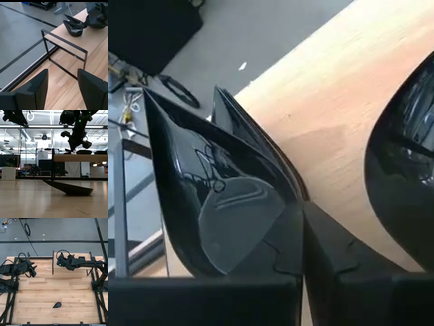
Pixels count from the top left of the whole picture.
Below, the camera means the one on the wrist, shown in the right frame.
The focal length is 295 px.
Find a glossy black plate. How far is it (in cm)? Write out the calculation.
Pixel: (212, 196)
Endpoints: (156, 183), (299, 179)
Span in the image = √((299 − 156)² + (183 − 179)²) = 143 px
Real span ≈ 6.6 cm
Depth = focal length × real span ÷ span in the image = 295 × 6.6 ÷ 143 = 13.6 cm
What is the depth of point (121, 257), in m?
0.17
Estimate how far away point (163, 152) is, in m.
0.13
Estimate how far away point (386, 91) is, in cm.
14.3
